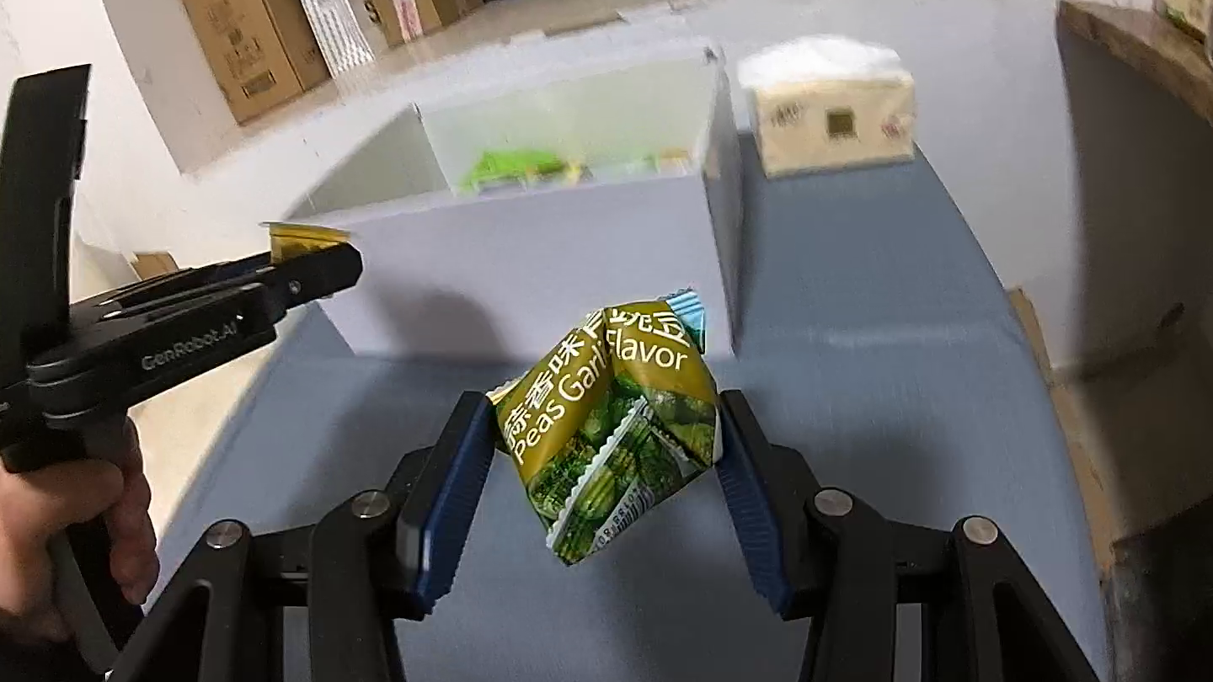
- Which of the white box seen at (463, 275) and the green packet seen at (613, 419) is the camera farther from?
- It's the white box.
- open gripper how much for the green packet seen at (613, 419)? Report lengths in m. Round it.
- 0.05 m or so.
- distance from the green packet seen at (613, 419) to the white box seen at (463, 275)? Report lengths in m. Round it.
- Around 0.19 m, point to point.
